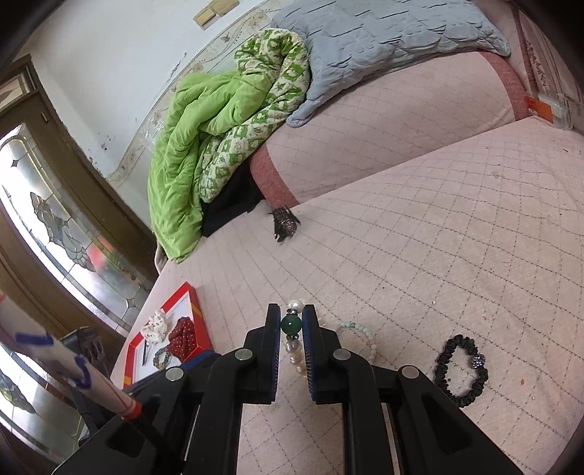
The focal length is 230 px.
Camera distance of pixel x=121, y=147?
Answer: Close to 33.6 in.
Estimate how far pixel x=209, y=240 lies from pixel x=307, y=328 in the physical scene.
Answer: It's about 24.1 in.
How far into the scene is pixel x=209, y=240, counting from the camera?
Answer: That's 25.8 in.
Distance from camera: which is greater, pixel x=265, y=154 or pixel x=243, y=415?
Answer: Pixel x=265, y=154 is further.
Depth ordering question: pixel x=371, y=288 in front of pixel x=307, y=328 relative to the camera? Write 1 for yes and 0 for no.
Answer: 0
